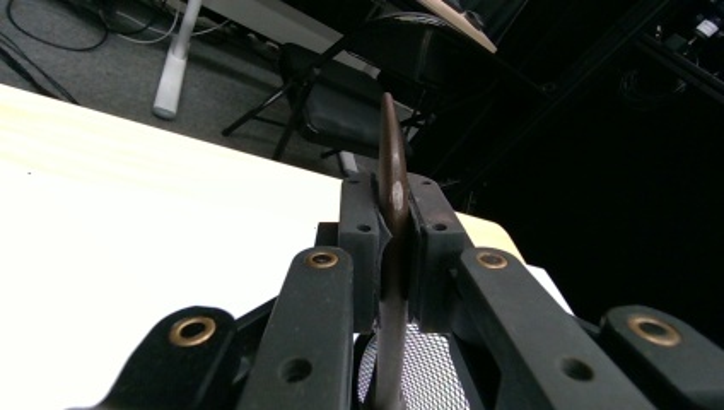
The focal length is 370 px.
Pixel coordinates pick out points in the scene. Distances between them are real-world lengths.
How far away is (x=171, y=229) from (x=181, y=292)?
4.8 centimetres

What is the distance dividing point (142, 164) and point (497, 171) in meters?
1.273

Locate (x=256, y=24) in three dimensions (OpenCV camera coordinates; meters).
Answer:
(-0.407, -0.699, 1.429)

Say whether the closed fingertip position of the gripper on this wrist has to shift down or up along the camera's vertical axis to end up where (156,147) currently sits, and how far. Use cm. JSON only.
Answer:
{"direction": "up", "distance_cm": 5.1}

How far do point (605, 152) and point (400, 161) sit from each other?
126.8 centimetres

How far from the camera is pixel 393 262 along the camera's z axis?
9.2 centimetres

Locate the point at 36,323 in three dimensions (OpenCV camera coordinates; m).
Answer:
(-0.159, 0.058, 0.179)

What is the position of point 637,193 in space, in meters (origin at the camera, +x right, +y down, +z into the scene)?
(0.776, -0.032, 1.034)

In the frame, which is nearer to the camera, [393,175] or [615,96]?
[393,175]

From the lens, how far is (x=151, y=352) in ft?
0.170

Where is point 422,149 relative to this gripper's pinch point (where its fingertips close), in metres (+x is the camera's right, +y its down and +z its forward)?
(0.224, -0.217, 1.321)

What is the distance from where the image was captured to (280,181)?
380 mm

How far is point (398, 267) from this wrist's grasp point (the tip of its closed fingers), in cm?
2.4

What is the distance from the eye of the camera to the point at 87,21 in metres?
1.321

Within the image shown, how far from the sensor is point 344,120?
99.2 centimetres

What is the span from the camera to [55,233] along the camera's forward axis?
0.688 ft

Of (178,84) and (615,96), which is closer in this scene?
(615,96)

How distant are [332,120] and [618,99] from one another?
871 mm

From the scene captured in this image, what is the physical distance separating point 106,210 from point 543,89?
4.192 feet

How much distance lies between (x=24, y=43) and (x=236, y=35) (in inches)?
34.57

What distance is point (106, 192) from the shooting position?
244 mm

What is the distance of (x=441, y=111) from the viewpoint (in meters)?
1.131

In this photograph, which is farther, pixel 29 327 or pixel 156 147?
pixel 156 147

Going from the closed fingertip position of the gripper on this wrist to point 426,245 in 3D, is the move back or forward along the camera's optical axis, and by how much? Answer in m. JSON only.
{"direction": "back", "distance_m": 0.030}

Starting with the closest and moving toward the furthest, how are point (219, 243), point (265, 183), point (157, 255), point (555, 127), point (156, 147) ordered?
point (157, 255) → point (219, 243) → point (156, 147) → point (265, 183) → point (555, 127)

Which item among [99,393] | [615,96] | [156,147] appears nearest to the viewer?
[99,393]

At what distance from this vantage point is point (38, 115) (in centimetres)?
27.2
